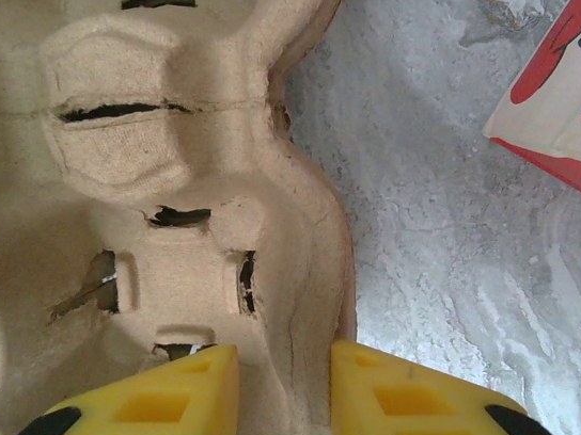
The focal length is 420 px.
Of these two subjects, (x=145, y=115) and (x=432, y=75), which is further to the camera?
(x=432, y=75)

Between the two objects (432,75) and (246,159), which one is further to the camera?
(432,75)

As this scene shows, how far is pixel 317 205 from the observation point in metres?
0.092

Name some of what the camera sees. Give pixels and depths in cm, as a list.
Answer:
- marbled table [448, 215]: 14.0 cm

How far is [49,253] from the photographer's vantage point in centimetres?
12.0

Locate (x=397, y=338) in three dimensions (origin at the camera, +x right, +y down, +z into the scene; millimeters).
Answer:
(39, 44, 153)

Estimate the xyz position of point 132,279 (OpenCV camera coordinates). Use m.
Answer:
(-0.052, 0.020, 0.135)

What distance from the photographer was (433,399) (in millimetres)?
70

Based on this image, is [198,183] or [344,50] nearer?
[198,183]

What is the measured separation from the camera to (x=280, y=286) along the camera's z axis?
0.095 m

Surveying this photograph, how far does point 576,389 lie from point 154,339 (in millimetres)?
144

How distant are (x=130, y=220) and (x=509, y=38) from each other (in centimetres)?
12.9

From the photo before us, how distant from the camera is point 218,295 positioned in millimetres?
133

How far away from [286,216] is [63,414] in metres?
0.056

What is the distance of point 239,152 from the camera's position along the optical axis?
0.318 feet

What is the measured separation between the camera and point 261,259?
9.9cm

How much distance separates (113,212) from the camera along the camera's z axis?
13.0 cm
